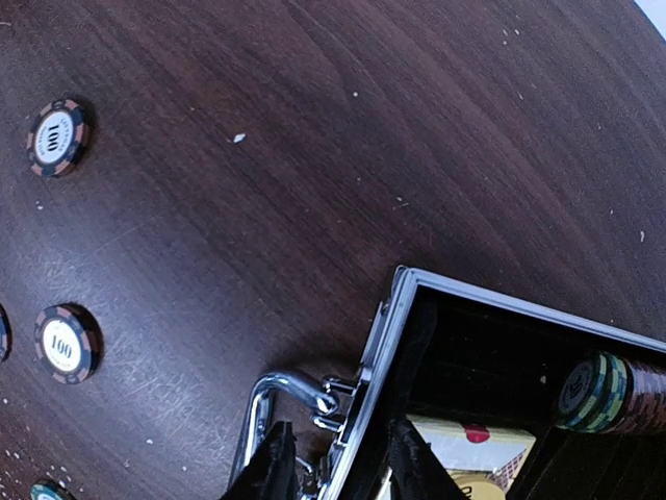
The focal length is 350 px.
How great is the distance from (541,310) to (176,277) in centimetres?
16.3

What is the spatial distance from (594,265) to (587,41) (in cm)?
13.5

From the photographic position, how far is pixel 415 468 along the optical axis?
0.066 metres

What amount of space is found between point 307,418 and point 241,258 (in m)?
0.075

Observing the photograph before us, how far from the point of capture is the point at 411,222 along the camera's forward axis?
5.76 inches

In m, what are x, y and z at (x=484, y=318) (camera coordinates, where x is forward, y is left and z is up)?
(0.139, -0.062, -0.030)

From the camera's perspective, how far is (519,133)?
0.149m

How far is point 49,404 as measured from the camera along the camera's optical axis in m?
0.136

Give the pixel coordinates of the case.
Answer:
(387, 314)

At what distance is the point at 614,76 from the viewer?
0.153m

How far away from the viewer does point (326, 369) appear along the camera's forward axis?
0.476 feet

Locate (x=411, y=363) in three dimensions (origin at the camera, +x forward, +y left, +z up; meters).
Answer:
(0.112, -0.024, -0.038)

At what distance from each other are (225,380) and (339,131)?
118 millimetres

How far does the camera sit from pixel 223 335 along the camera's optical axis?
0.142m

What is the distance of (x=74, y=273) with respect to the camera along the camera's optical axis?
0.137 m
